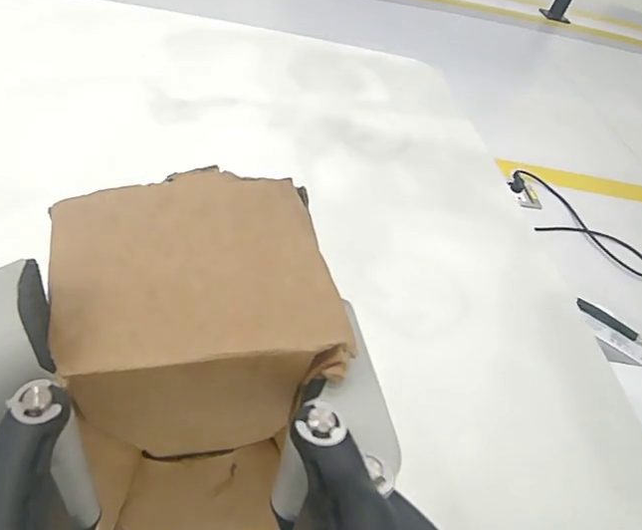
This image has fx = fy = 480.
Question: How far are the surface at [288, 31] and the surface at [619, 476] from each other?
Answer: 219.7 cm

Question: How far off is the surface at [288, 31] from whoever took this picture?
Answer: 214.8 cm

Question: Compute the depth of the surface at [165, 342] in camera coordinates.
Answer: 10.2 cm

